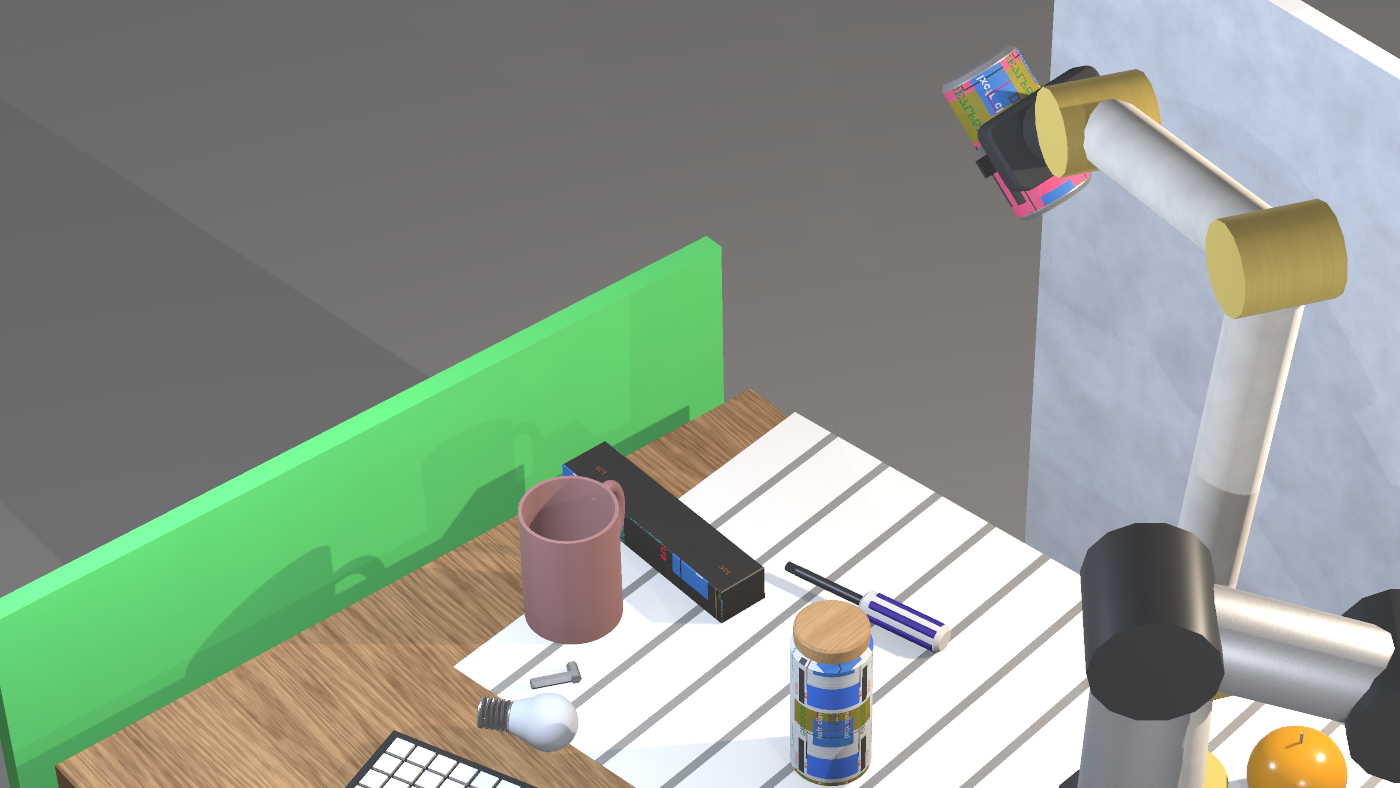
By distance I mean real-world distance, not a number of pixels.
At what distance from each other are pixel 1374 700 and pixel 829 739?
54.0cm

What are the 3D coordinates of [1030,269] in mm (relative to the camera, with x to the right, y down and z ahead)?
(400, -151, 4470)

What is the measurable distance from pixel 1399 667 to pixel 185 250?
2433mm

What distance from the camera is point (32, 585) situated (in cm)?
284.1

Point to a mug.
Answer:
[572,558]

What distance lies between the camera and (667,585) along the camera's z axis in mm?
3000

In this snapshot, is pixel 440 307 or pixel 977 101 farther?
pixel 440 307

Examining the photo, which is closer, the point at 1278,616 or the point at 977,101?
the point at 1278,616

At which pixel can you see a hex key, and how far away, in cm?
[558,677], 291.0 cm

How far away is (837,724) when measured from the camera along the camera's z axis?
277.5cm

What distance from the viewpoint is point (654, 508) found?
3019 mm

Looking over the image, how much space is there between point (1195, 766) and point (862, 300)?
1.74 meters

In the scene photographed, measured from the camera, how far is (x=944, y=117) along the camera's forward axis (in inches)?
185.39

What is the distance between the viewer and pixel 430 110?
4739 millimetres

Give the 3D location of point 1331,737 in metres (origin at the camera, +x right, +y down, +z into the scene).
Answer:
(0.488, 0.266, 2.857)

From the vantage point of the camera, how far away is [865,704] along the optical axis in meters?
2.78

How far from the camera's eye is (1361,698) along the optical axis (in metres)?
2.38

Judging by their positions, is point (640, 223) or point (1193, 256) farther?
point (640, 223)

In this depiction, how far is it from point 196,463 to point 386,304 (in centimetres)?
34.7
